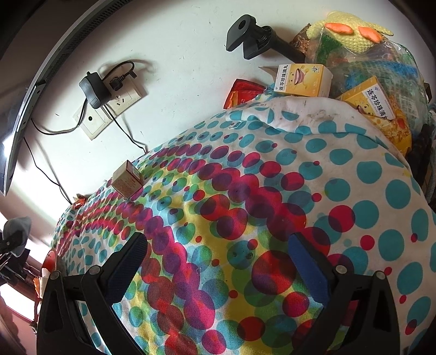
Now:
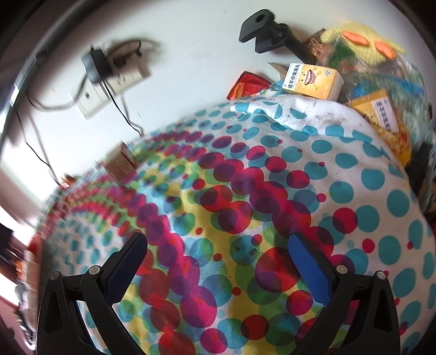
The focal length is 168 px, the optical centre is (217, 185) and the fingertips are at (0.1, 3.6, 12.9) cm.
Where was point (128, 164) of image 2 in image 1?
[134, 181]
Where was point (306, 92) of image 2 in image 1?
[297, 91]
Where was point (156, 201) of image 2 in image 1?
[161, 214]
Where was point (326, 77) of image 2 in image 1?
[313, 74]
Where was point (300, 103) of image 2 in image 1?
[290, 104]
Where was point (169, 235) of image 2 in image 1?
[173, 244]
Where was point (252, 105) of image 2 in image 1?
[245, 113]
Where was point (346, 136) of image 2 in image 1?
[339, 132]
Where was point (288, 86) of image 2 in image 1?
[279, 88]
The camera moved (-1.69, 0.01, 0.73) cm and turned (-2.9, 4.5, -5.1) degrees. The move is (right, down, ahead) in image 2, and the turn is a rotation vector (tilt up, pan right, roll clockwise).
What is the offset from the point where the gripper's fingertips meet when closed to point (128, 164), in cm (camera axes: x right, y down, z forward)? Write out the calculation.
Same point in image 1: (134, 181)
Lens distortion: too large to triangulate
Depth by eye ≈ 24.8 cm
Right of the camera ≈ -14.6 cm
Down from the camera ≈ -3.4 cm
From the fingertips = (right, down, depth) - fingertips = (-14.6, -3.4, 24.8) - (0.1, 3.6, 12.9) = (-14.7, -7.0, 11.9) cm
Is that point where the fingertips would close? no
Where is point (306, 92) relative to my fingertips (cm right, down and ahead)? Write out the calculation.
Same point in image 1: (297, 91)
Lens distortion: too large to triangulate
Depth by eye ≈ 18.5 cm
Right of the camera ≈ 12.5 cm
Down from the camera ≈ -13.1 cm
From the fingertips = (right, down, depth) - fingertips = (12.5, -13.1, 18.5) - (0.1, 3.6, 12.9) = (12.4, -16.7, 5.6) cm
Is that point where the fingertips would close? no
